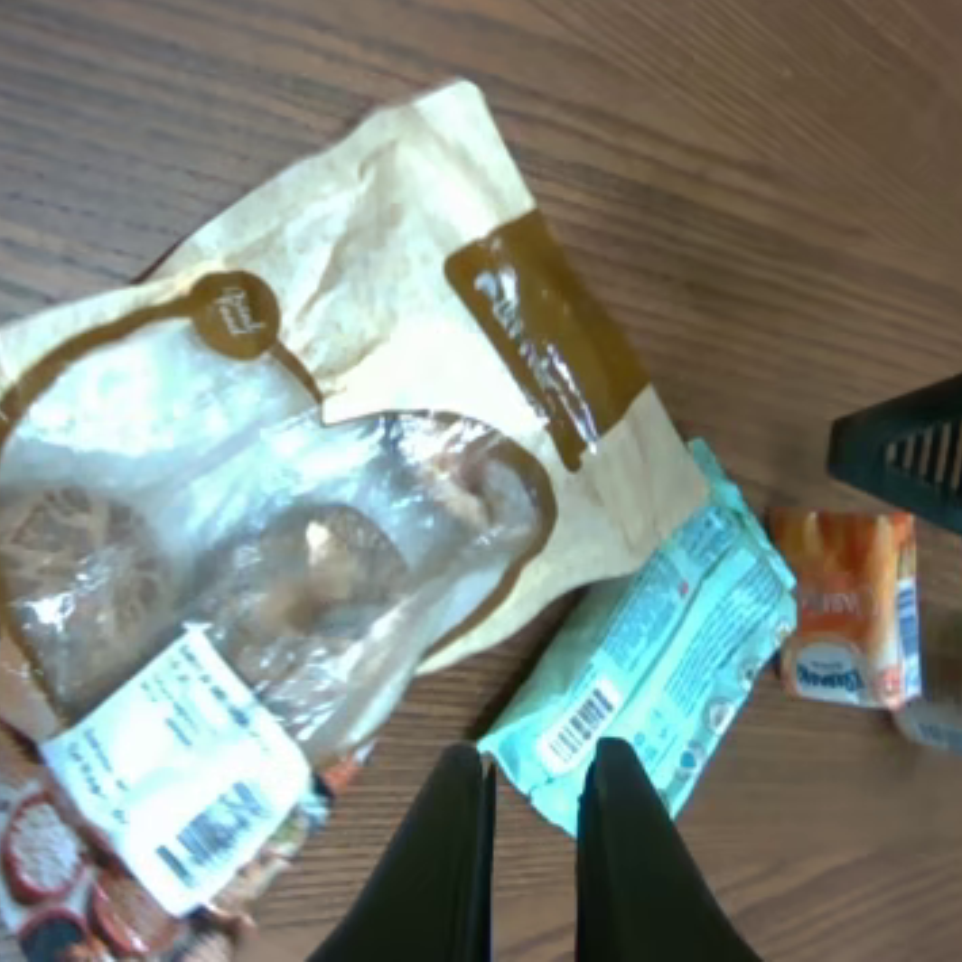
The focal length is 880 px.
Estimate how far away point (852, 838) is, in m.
0.393
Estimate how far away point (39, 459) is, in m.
0.178
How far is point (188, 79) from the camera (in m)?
0.215
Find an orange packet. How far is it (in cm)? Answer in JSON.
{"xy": [849, 654], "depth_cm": 33.2}
